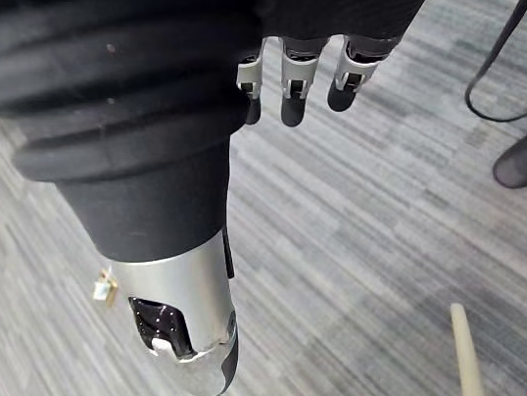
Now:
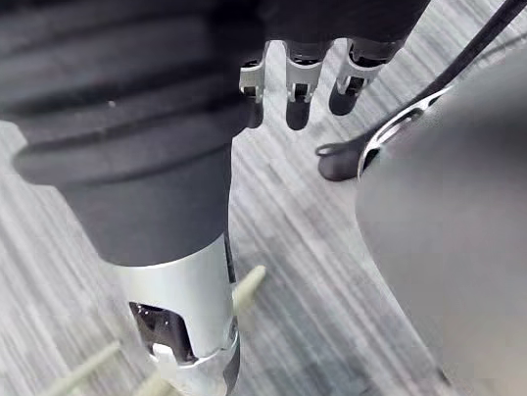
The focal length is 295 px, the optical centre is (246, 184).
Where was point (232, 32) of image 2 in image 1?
on the gripper
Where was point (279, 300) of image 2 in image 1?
[490, 337]
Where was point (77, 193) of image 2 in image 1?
on the gripper
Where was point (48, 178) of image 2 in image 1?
on the gripper
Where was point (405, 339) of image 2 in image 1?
out of view
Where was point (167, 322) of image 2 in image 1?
on the gripper
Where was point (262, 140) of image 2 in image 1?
[406, 166]
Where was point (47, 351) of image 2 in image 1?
out of view
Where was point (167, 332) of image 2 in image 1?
on the gripper
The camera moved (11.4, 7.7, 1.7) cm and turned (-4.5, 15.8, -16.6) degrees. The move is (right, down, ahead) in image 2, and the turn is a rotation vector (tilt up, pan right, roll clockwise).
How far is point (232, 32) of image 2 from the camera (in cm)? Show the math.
In image 1: it moves with the camera, so can't triangulate
Depth ≈ 4.3 cm
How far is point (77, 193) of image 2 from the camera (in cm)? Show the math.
In image 1: it moves with the camera, so can't triangulate
Depth ≈ 4.9 cm
